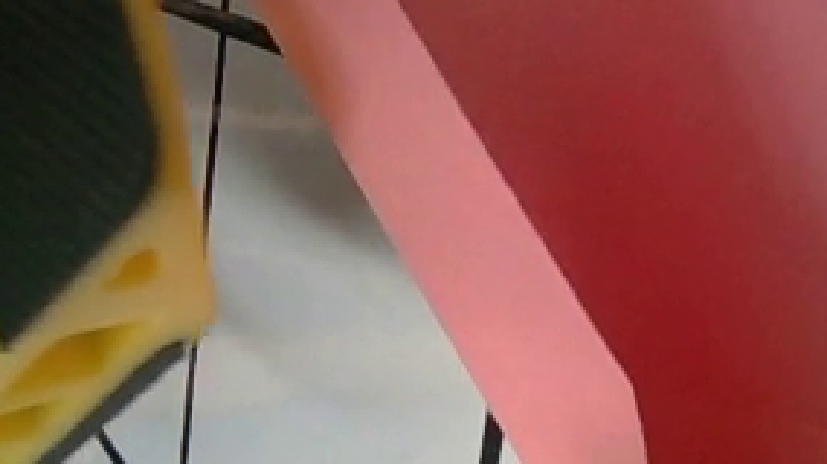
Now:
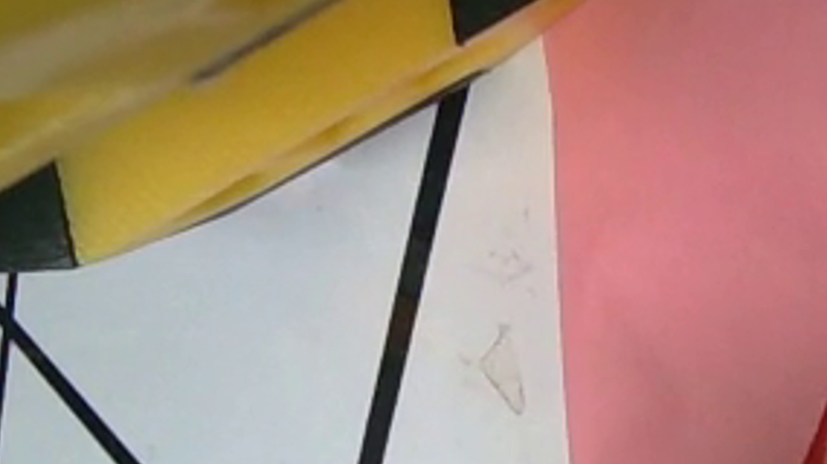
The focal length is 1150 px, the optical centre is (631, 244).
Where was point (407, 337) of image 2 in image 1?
out of view
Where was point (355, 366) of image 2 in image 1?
out of view
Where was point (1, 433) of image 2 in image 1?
out of view
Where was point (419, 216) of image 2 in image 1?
out of view
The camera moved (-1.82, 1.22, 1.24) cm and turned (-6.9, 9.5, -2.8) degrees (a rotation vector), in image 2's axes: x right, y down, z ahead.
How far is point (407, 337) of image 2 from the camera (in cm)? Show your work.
Match in image 1: out of view, so can't triangulate
Estimated depth ~ 12.0 cm
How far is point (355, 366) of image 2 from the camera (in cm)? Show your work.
Match in image 1: out of view, so can't triangulate
Estimated depth ~ 12.7 cm
